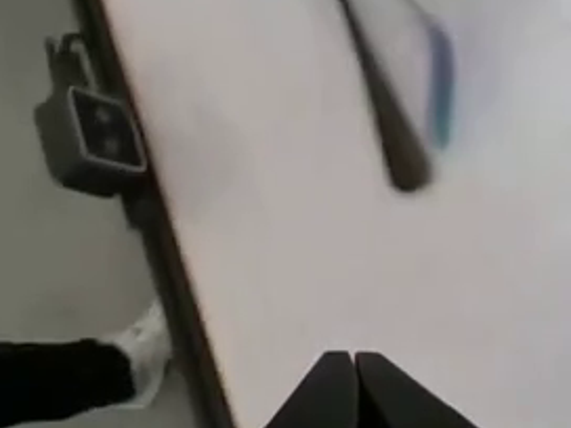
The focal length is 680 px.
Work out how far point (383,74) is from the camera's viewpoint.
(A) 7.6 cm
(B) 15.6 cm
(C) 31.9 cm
(C)
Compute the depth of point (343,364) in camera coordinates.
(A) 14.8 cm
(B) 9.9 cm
(B)
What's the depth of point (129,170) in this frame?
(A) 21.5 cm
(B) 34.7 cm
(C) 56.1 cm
(B)
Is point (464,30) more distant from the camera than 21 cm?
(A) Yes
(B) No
(A)
